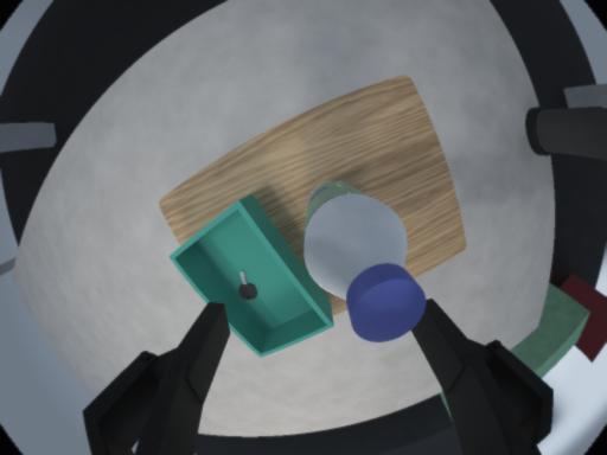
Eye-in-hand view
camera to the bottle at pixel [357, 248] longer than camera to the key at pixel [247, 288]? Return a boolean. false
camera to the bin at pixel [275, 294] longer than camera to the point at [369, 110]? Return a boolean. true
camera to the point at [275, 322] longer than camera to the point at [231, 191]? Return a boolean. true
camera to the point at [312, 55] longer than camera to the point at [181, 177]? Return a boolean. false
